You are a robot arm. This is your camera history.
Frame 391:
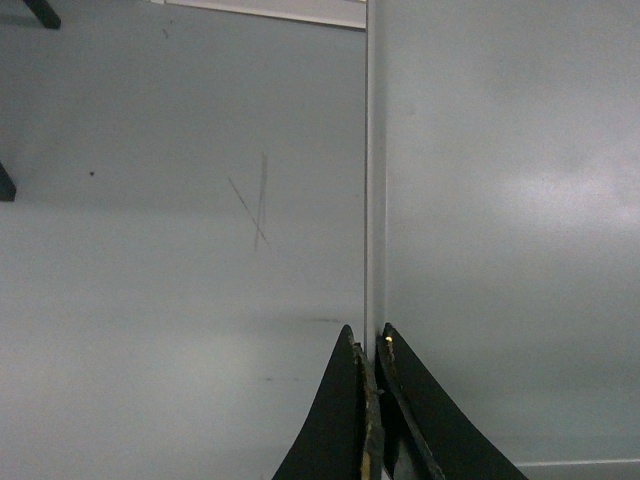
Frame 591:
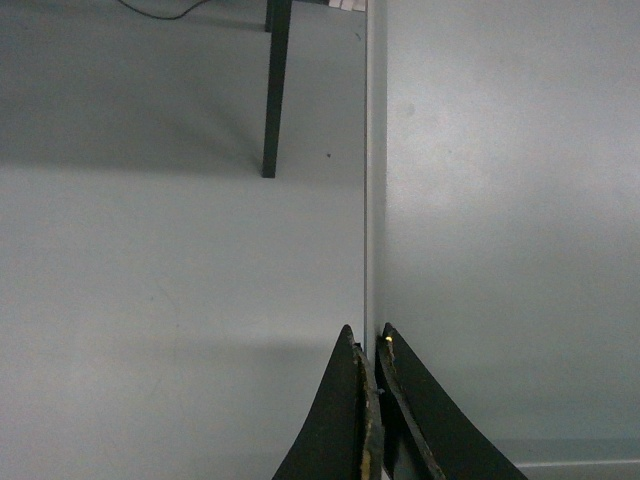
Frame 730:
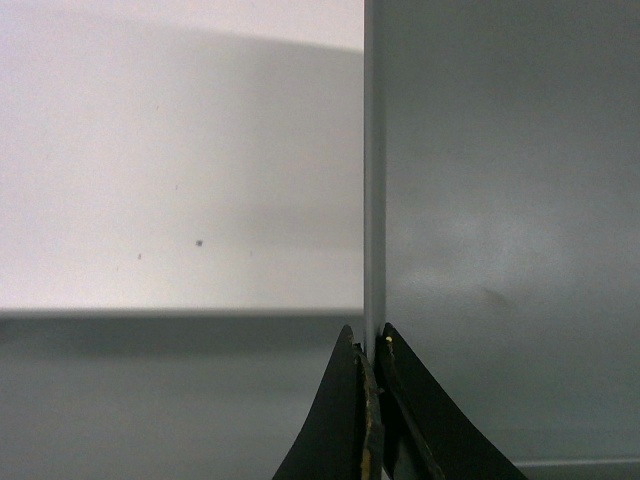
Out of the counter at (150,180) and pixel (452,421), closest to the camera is pixel (452,421).
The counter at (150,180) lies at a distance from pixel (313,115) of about 10.8 cm.
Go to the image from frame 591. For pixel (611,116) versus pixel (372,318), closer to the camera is pixel (372,318).
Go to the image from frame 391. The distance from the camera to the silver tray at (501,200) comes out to 11.6 cm.
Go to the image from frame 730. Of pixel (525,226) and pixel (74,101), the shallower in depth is pixel (525,226).
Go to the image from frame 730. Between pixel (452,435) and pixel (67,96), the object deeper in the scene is pixel (67,96).
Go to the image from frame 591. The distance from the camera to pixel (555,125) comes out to 12.2 cm.
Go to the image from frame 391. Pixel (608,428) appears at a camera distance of 11.3 cm.
